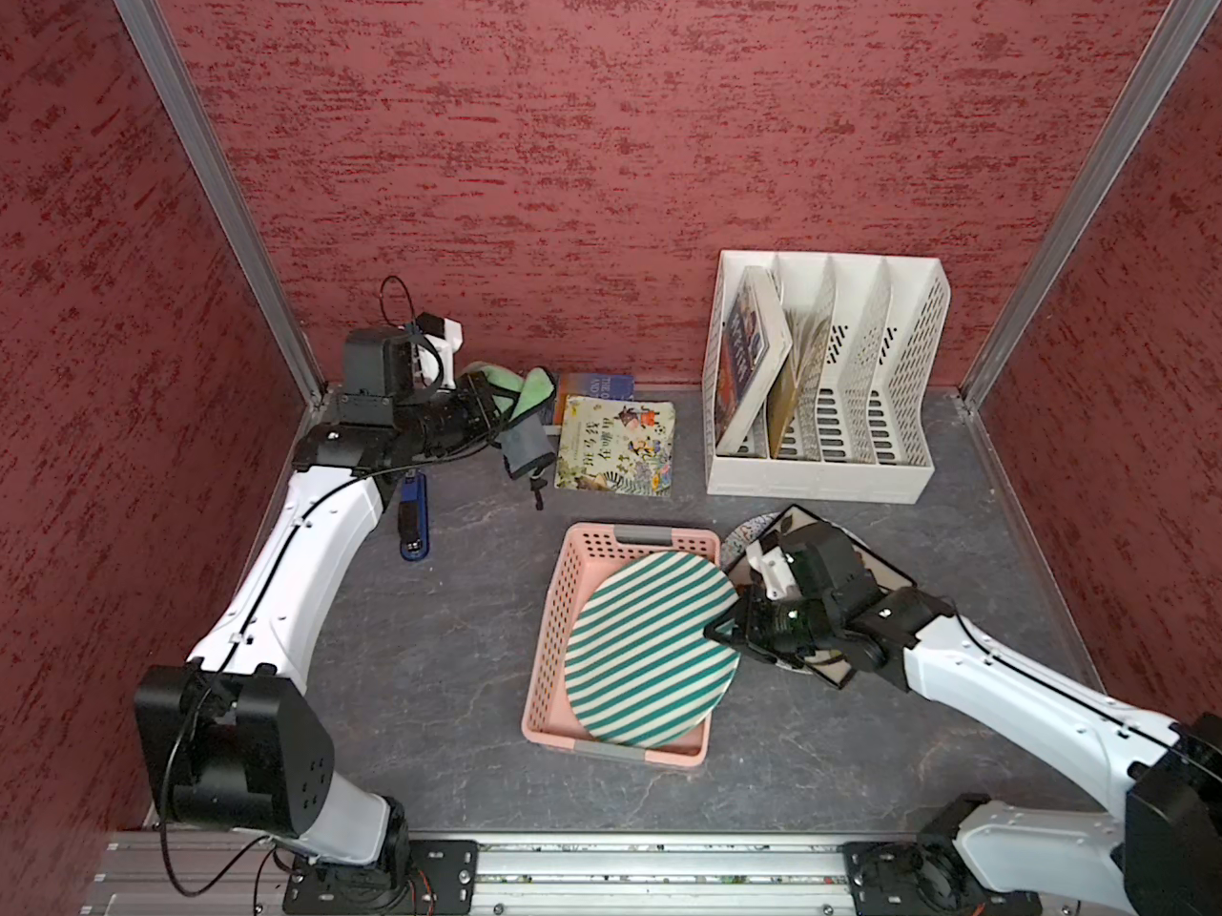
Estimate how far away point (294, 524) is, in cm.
51.4
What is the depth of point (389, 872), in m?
0.670
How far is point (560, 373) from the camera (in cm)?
124.1
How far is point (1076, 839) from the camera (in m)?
0.529
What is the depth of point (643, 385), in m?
1.267
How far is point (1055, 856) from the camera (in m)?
0.538
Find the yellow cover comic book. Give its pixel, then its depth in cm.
(797, 381), 92.1 cm
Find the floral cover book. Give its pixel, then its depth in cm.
(607, 445), 113.0 cm
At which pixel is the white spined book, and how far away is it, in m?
(758, 344), 0.951 m
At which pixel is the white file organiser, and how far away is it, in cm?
(822, 376), 104.7 cm
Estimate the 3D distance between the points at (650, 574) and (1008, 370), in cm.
73.9
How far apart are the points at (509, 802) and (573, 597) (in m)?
0.265
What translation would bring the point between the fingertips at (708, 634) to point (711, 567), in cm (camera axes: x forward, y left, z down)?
4.8, -1.0, -7.3
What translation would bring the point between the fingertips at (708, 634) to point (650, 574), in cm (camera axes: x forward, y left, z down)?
10.0, 6.4, -5.4
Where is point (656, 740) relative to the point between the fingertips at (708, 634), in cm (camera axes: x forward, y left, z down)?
-5.2, 6.5, 10.5
